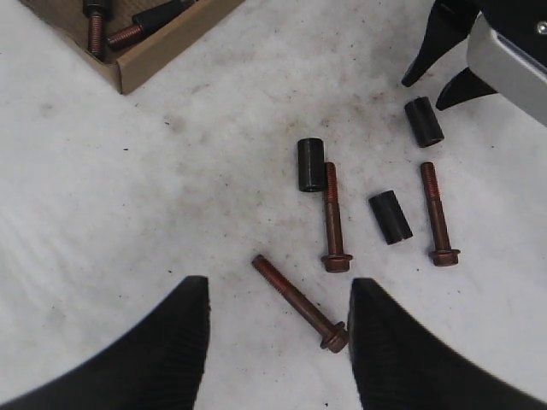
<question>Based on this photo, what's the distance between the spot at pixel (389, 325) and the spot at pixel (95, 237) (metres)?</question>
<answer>0.204 metres.</answer>
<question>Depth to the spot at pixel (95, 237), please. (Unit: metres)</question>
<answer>0.247 metres.</answer>
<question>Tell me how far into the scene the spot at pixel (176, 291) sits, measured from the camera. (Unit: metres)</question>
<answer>0.103 metres.</answer>
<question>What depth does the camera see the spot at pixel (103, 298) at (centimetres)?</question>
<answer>24.0 centimetres.</answer>
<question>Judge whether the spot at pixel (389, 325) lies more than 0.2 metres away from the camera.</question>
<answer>No.</answer>
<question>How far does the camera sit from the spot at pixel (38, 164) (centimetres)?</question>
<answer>25.1 centimetres.</answer>
